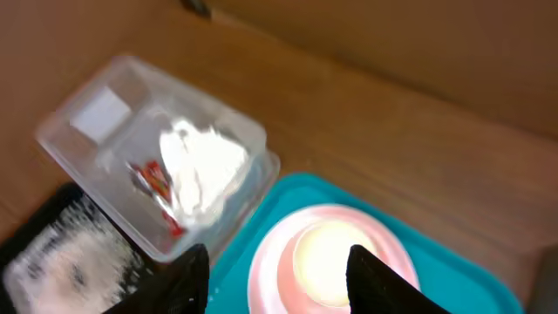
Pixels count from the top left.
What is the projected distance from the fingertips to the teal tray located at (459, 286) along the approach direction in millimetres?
Moving straight along its axis, the tool tip reaches the level of the teal tray after 147 mm.

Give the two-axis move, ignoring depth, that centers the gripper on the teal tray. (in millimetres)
For a straight-on approach to the teal tray, shift the end effector 198 mm to the right and 183 mm down.

